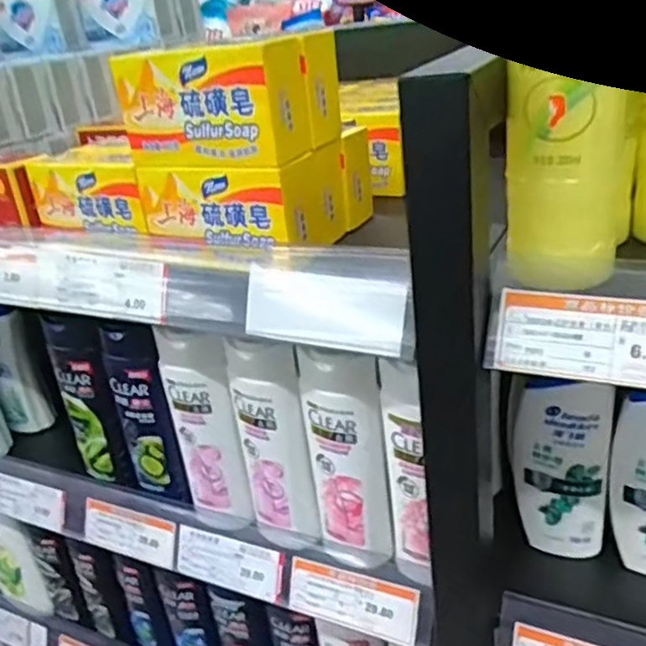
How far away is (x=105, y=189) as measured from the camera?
16.48 inches

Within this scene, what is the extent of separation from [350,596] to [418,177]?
1.024ft

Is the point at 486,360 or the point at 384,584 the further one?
the point at 384,584

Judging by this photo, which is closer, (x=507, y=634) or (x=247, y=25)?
(x=507, y=634)

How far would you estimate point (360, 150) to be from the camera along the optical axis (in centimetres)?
43.0

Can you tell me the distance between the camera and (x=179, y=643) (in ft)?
2.105

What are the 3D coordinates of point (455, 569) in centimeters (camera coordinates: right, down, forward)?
(7.8, 14.5, 39.3)

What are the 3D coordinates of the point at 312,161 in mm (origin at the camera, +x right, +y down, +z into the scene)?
(-6, -94, 387)

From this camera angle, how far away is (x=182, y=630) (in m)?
0.633

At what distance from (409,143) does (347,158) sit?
0.147 metres

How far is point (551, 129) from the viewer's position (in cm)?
29.1

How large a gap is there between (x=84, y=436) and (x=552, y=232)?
414 mm

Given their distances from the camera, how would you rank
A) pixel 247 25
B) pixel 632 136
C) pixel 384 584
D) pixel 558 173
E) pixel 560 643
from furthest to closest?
pixel 247 25
pixel 384 584
pixel 560 643
pixel 632 136
pixel 558 173

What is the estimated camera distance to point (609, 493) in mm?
436

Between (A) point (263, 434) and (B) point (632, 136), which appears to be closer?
(B) point (632, 136)

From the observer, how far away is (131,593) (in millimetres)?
647

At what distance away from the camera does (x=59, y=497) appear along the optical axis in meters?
0.585

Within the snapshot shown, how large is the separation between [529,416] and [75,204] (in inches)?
12.88

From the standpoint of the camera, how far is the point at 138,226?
1.383ft

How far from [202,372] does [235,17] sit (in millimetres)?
2185

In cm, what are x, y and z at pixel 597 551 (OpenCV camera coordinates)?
(18.9, 15.7, 45.8)

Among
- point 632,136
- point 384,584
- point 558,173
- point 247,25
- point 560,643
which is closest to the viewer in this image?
point 558,173

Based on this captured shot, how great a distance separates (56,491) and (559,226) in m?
0.480
